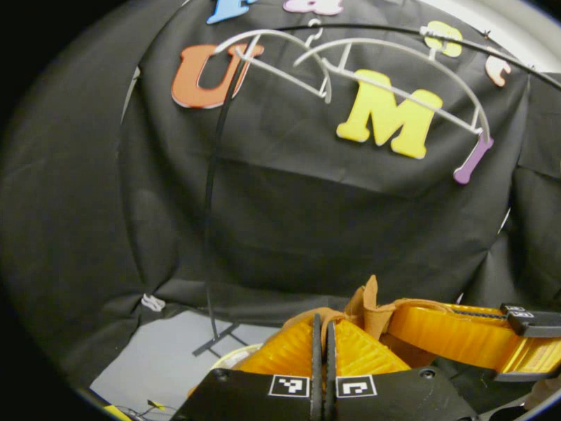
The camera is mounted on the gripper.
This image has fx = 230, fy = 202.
more remote of the point at (155, 148) and the point at (299, 268) = point at (299, 268)
the point at (265, 363) camera depth (m) = 0.081
Distance (the point at (262, 187), the point at (447, 205)) (m) = 0.729
the point at (454, 114) depth value (m) = 0.570
